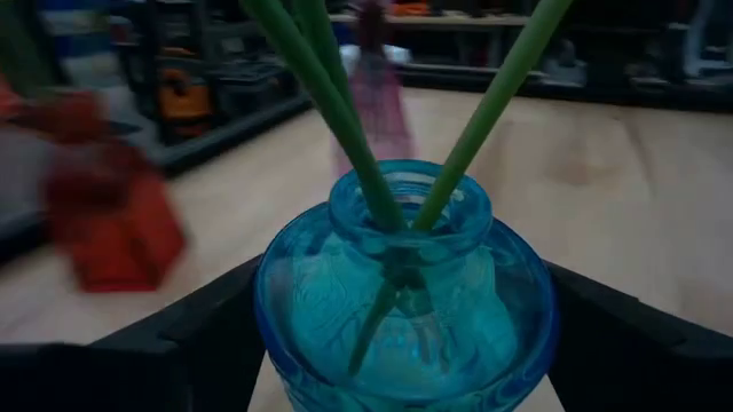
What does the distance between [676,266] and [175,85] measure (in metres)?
2.844

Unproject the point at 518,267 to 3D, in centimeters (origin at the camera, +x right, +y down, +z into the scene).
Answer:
(3.5, 1.4, 8.6)

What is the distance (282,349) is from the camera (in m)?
0.074

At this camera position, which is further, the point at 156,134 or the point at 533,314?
the point at 156,134

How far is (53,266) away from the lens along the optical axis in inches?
9.58

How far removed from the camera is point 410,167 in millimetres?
101

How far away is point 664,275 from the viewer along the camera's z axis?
0.219 meters

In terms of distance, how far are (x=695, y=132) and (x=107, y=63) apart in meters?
5.263

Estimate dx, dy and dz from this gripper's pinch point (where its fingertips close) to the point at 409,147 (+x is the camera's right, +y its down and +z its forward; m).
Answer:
(0.021, -0.067, 0.178)

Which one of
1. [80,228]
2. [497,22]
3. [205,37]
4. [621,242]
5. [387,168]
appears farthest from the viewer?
[205,37]

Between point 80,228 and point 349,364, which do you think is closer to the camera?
point 349,364

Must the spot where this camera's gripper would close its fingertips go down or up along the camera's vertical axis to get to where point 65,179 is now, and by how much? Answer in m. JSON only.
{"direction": "up", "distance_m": 0.035}

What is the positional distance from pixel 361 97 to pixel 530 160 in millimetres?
193

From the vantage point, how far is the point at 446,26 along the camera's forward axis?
2550 mm

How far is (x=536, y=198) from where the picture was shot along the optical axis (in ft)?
0.994

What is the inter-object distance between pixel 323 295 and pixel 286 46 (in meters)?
0.050

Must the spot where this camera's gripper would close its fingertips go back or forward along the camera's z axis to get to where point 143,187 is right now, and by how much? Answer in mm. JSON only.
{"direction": "forward", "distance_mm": 104}

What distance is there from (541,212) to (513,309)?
229 millimetres

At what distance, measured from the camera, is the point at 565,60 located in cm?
53.7

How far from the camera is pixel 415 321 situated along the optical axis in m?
0.077

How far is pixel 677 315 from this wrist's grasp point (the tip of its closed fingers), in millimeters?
178

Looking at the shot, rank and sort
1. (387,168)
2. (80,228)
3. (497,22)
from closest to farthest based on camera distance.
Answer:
(387,168), (80,228), (497,22)

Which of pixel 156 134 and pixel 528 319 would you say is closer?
pixel 528 319

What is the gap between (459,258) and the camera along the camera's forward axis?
0.264 feet

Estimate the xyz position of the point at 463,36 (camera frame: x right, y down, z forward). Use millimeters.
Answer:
(709, -1304, 2772)

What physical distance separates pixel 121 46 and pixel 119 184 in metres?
3.987

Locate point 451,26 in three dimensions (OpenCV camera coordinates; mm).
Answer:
(570, -1257, 2537)
